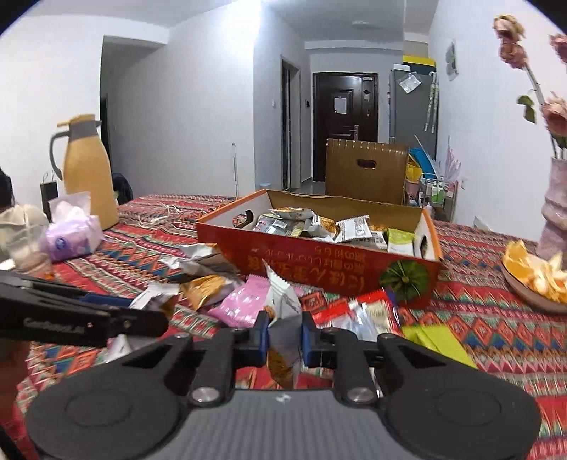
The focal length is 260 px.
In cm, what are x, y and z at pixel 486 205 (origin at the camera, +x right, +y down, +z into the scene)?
(104.5, -26.1, 105.2)

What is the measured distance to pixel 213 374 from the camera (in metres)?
0.064

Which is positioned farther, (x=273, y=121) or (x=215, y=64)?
(x=273, y=121)

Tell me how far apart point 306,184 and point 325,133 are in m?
1.022

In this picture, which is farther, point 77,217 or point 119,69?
point 119,69

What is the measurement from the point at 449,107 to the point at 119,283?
2.595 meters

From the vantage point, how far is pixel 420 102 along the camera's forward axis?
7.253 feet

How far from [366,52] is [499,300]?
15.679 feet

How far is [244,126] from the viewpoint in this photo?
260.2cm

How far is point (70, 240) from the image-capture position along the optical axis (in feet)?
1.278

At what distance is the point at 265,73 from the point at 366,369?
330.8cm

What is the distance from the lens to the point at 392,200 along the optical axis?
1.109m

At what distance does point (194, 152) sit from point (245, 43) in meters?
1.470

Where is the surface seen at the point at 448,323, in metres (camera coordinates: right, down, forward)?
(0.187, 0.078, 0.252)

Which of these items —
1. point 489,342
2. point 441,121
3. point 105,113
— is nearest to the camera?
point 489,342

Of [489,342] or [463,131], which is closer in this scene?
[489,342]

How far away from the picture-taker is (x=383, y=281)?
0.918ft

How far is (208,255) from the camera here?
1.046 ft

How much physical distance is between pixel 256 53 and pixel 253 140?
105.7 centimetres

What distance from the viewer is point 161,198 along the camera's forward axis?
2.662 feet

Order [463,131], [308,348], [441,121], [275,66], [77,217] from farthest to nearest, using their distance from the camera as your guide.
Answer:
[275,66] → [441,121] → [463,131] → [77,217] → [308,348]

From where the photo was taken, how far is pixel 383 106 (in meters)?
3.736

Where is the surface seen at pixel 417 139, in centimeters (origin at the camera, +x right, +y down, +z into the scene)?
(144.5, -126.3, 240.9)
